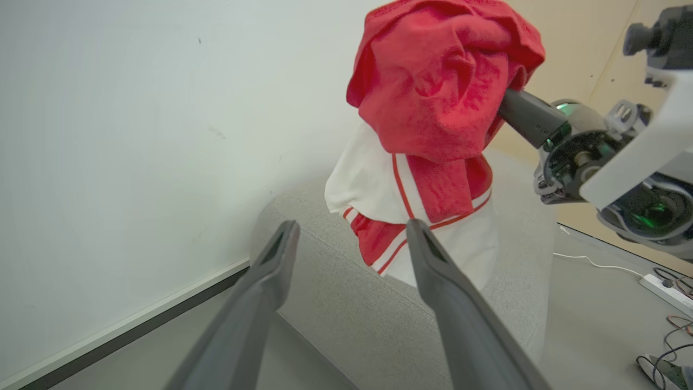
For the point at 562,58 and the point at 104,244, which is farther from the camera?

The point at 562,58

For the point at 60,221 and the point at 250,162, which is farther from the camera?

The point at 250,162

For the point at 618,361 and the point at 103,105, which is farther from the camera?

The point at 618,361

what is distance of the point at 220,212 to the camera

Approximately 622 mm

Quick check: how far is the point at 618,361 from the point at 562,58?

Approximately 1285 mm

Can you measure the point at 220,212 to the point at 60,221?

Approximately 276 mm

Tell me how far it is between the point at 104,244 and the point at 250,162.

Approximately 319 mm

